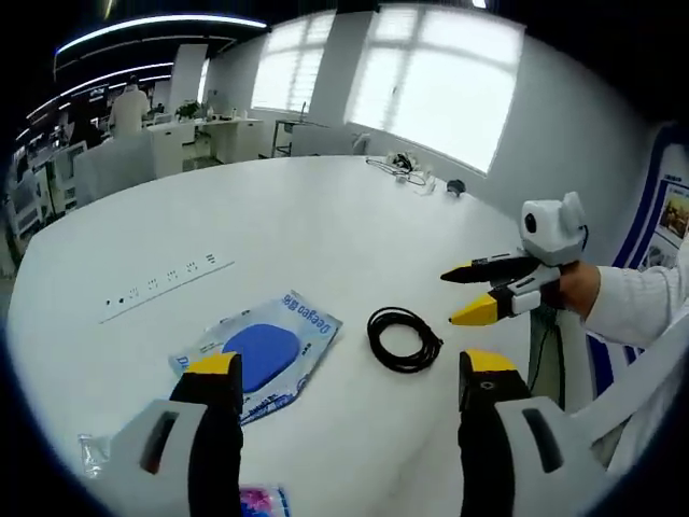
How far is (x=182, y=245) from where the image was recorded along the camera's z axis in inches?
14.60

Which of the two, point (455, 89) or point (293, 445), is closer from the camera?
point (293, 445)

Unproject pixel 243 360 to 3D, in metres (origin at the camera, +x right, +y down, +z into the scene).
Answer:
(-0.129, 0.125, 0.232)

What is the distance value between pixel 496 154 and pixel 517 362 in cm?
194.5

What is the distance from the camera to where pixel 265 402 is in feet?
0.661

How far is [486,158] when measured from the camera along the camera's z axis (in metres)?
1.691

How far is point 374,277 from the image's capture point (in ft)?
1.455

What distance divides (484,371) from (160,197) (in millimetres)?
788

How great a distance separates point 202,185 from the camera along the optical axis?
599 mm

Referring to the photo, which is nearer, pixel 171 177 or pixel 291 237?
pixel 291 237

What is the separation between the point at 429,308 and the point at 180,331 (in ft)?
1.378

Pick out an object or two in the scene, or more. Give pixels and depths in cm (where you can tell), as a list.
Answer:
- coiled black cable (404,339)
- socket strip (162,285): 28.1 cm
- white round table (301,226): 53.1 cm
- flat blue-and-white packet (258,353): 24.5 cm

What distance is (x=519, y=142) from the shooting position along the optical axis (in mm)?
1392

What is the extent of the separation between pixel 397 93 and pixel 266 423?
2654mm

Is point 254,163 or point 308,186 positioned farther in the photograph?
point 254,163

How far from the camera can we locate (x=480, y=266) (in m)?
0.255

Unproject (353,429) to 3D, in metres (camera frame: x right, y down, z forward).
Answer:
(0.003, 0.199, 0.206)

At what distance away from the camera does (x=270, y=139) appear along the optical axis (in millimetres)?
3099
